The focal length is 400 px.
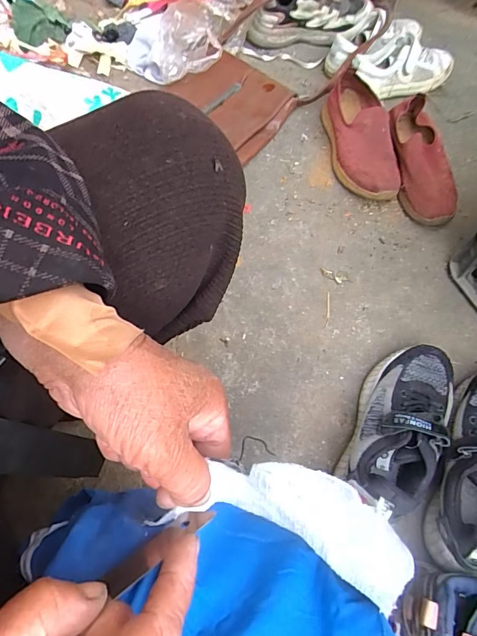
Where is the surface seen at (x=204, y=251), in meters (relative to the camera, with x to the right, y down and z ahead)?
(-0.021, -0.042, 0.254)

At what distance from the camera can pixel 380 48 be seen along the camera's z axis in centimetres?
70.8

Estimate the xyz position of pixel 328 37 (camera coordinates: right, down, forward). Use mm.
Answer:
(177, -549, 791)

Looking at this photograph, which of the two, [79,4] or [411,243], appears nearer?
[411,243]

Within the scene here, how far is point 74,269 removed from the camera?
167 mm

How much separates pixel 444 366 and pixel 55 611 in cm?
47.4

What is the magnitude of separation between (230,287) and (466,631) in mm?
462

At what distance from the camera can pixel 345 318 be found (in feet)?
1.882

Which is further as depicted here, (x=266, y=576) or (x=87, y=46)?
(x=87, y=46)

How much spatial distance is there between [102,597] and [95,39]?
3.193 feet

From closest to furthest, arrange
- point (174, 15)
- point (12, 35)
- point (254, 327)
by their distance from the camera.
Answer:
point (254, 327), point (174, 15), point (12, 35)

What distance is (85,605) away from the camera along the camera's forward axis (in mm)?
155

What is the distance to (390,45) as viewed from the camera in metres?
0.703

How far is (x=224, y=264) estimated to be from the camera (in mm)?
271

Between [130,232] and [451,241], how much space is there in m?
0.551

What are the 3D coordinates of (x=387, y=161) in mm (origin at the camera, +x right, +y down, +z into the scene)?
(228, -240, 619)

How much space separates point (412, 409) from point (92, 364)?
1.342 feet

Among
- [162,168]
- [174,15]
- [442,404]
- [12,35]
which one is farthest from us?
[12,35]

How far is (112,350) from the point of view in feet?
0.564

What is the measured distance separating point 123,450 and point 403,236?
1.874 ft

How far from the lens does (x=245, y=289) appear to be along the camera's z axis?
0.597 m

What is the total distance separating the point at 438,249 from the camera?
0.610 m

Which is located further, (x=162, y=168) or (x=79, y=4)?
(x=79, y=4)
